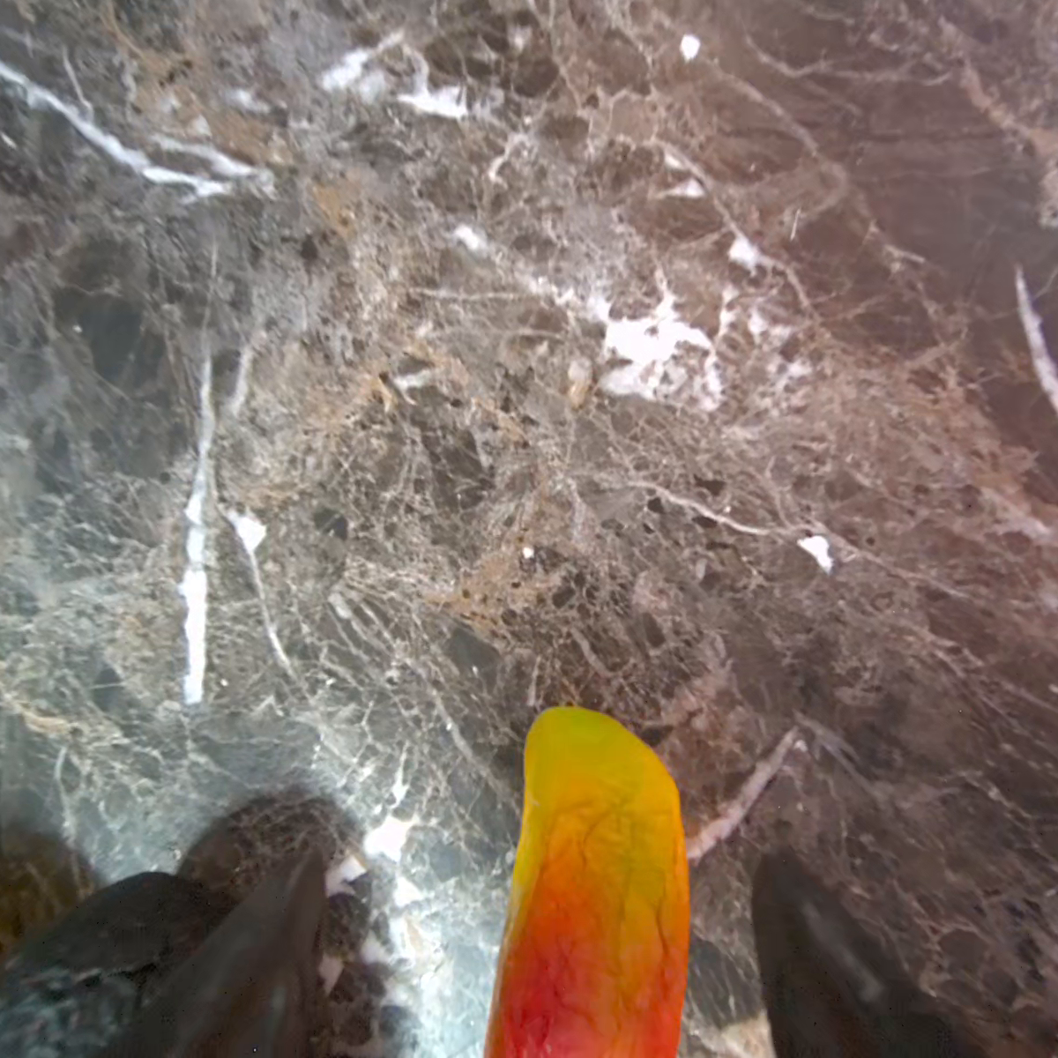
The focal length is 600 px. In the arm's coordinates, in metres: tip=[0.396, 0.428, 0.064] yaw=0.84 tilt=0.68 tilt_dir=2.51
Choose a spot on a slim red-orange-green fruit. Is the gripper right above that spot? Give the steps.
Slim red-orange-green fruit: pixel (591, 982)
Where the gripper would land: (532, 863)
Offset right in the image ≈ 0.009 m
Offset up in the image ≈ -0.015 m
Image right, in the arm's axes = (cos(yaw), sin(yaw)) = (cos(0.84), sin(0.84)) = (0.667, 0.745)
Image up, in the arm's axes = (-sin(yaw), cos(yaw)) = (-0.745, 0.667)
Move = offset right × image right + offset up × image up = 0.009 × (0.667, 0.745) + (-0.015) × (-0.745, 0.667) = (0.017, -0.003) m
Goal = tip + move = (0.396, 0.428) + (0.017, -0.003) = (0.413, 0.425) m
Distance to move = √(0.017² + (-0.003)²) = 0.017 m
Lined up (within 0.02 m)? 0.017 < 0.02, so yes
